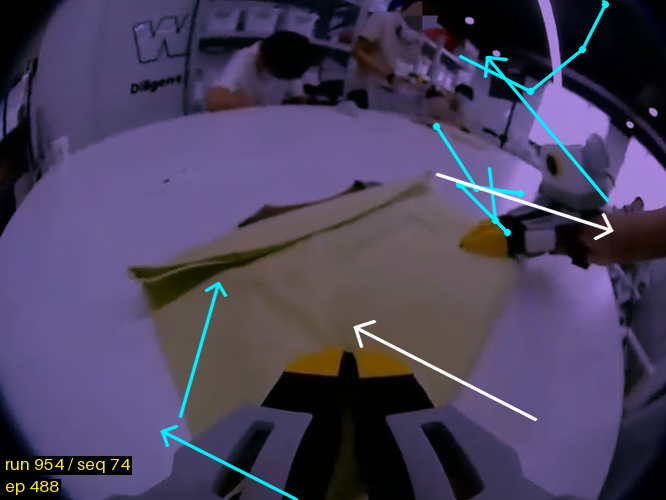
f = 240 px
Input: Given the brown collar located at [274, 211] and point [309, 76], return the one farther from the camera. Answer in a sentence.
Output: From the camera's viewpoint, the farther of the brown collar located at [274, 211] and point [309, 76] is point [309, 76].
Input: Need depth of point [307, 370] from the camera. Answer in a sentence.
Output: Relative to the camera, point [307, 370] sits at a depth of 89 millimeters.
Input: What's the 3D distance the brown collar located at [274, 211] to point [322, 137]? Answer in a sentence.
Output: A straight line from the brown collar located at [274, 211] to point [322, 137] would be 326 millimeters long.
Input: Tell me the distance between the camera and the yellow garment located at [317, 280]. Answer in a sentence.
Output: The yellow garment located at [317, 280] appears at a camera distance of 160 millimeters.
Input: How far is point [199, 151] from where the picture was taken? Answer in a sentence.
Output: The picture puts point [199, 151] at a depth of 344 millimeters.
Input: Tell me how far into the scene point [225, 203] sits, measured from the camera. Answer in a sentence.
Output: Measured from the camera, point [225, 203] is 228 millimeters away.
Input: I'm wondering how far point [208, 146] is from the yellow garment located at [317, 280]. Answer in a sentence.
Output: As the crow flies, the yellow garment located at [317, 280] to point [208, 146] is 365 millimeters.
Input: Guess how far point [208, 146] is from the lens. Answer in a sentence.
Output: Point [208, 146] is at a depth of 365 millimeters.
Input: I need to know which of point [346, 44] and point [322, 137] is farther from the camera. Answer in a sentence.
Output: Between point [346, 44] and point [322, 137], the object deeper in the scene is point [346, 44].
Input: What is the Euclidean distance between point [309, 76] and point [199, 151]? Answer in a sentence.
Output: Measured in 3D, the distance from point [309, 76] to point [199, 151] is 2346 millimeters.
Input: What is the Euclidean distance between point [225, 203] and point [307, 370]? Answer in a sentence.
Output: Point [225, 203] and point [307, 370] sit about 197 millimeters from each other.
